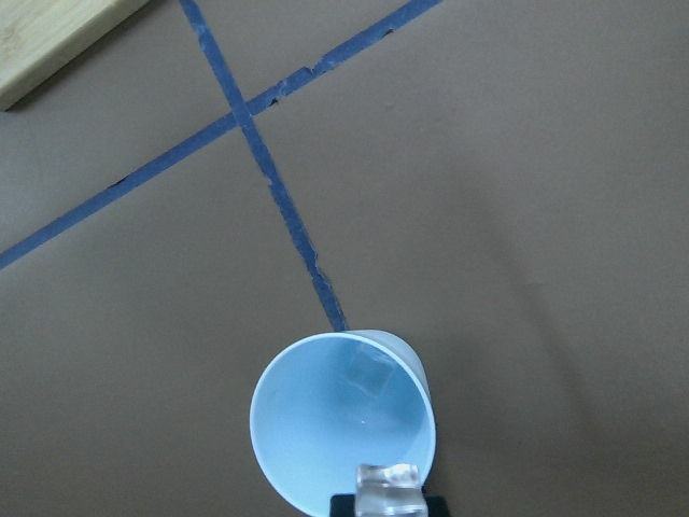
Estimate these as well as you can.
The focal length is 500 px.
Q1. Estimate how far pixel (417, 308) lies from pixel (327, 128) in the physical scene. No need to be exact. Reply in plain English.
A1. 11 centimeters

Q2. Is distance camera to pixel (417, 308) smaller than 59 centimeters?
A2. yes

Q3. Estimate the real-world distance between pixel (255, 88) and pixel (254, 409). No need to be exact. Reply in plain English.
A3. They're about 19 centimeters apart.

Q4. checking depth order, pixel (143, 424) or pixel (539, 331) nearer the camera? Reply in plain English.
A4. Pixel (539, 331), by the look of it.

Q5. Is pixel (279, 144) at less than 20 centimeters from the camera?
A5. no

Q6. What's the depth to pixel (327, 128)? No need to be exact. Reply in plain English.
A6. 29 centimeters.

